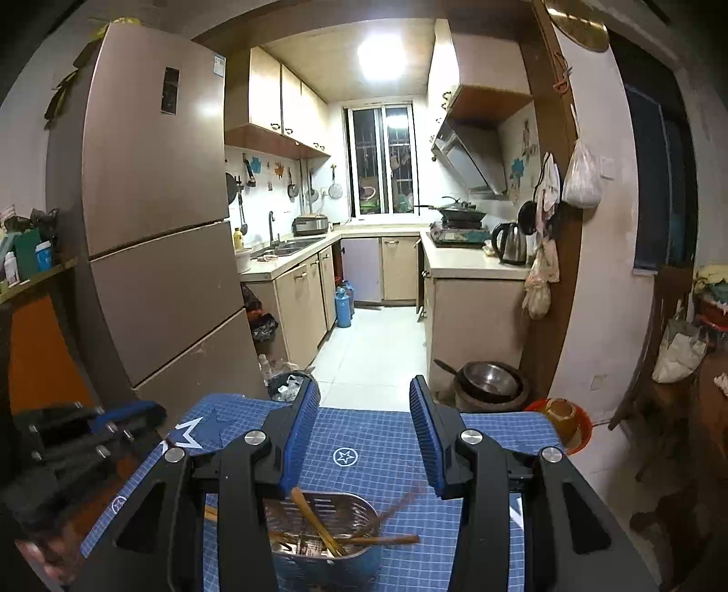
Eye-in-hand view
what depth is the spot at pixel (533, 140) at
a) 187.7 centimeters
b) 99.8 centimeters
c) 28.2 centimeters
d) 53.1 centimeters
b
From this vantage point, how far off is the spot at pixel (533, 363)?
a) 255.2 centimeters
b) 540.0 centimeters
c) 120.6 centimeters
c
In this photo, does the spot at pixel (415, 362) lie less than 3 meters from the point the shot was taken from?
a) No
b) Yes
b
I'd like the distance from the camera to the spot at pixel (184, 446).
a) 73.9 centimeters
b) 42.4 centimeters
b
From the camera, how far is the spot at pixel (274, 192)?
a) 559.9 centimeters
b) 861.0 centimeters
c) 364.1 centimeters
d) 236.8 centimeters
d
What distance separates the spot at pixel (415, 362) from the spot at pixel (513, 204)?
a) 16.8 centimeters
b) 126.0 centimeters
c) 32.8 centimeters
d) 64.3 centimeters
b
